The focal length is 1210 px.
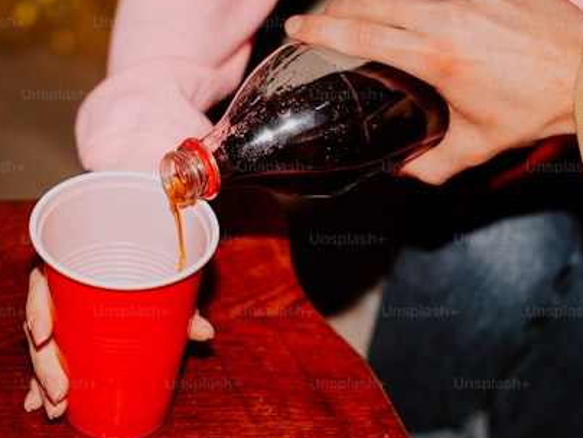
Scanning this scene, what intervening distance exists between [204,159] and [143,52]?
0.28m

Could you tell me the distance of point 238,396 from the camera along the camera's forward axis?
101 centimetres

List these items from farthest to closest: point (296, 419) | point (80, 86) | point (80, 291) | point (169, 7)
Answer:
1. point (80, 86)
2. point (169, 7)
3. point (296, 419)
4. point (80, 291)

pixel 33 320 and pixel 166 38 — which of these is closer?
pixel 33 320

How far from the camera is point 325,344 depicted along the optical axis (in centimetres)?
107

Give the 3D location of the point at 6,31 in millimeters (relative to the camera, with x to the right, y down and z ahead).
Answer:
(-695, -457, 2904)

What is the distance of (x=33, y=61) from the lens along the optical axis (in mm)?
2834

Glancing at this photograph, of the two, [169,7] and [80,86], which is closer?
[169,7]

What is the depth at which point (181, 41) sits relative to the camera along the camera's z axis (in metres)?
1.16

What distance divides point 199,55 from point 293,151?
0.26 meters

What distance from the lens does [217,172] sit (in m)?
0.90

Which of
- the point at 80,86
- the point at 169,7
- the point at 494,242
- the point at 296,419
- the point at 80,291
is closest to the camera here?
the point at 80,291

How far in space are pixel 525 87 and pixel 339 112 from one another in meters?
0.15

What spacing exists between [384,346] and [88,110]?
58cm

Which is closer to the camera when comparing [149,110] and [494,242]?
[149,110]

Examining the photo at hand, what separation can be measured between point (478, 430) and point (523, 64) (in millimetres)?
716

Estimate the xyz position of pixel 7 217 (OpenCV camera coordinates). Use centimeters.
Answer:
(-28, 0, 117)

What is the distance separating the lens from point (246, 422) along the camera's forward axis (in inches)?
38.8

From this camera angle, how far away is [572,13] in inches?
39.7

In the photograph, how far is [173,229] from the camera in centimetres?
94

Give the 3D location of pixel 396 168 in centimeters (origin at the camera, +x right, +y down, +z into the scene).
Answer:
(9, -4, 105)

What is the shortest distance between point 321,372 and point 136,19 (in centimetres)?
38

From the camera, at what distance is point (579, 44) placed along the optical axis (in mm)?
994
